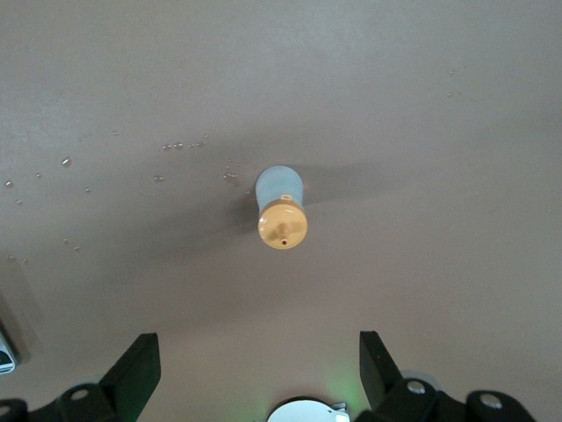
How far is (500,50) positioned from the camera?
1.519ft

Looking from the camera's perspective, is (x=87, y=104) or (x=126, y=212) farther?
(x=126, y=212)

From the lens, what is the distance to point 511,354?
2.119ft

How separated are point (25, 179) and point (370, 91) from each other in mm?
519

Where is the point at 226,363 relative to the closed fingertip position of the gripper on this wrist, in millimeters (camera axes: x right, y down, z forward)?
(-95, 220, 463)

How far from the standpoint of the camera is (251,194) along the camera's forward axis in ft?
1.704

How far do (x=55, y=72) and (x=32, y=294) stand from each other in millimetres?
363

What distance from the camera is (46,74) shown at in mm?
452

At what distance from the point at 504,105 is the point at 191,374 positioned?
687 millimetres

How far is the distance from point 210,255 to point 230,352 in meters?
0.198

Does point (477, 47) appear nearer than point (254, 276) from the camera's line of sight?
Yes

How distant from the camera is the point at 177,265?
55.5 centimetres

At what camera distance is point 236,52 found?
45.2 centimetres

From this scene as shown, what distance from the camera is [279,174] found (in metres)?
0.476

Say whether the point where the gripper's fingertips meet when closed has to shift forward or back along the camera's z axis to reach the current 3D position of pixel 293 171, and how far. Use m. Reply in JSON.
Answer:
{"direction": "forward", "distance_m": 0.339}

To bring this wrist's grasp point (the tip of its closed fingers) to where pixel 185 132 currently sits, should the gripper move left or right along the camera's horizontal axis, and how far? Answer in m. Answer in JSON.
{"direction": "left", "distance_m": 0.128}

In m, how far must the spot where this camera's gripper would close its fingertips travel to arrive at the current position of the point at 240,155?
0.368

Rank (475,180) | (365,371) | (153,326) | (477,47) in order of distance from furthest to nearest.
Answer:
(153,326)
(475,180)
(477,47)
(365,371)

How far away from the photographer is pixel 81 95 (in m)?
0.462

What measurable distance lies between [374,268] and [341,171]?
17.9 cm

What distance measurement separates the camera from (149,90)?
1.521 feet

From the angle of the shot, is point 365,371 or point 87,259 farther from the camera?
point 87,259

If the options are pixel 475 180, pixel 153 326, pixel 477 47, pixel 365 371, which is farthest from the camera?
pixel 153 326

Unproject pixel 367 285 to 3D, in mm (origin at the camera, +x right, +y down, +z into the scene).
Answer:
(144, 125, 581)

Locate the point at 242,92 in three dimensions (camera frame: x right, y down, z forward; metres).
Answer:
(-0.056, -0.165, 0.469)

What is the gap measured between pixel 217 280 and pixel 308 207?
19.6 centimetres

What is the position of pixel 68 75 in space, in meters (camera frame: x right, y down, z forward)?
(-0.288, -0.185, 0.453)
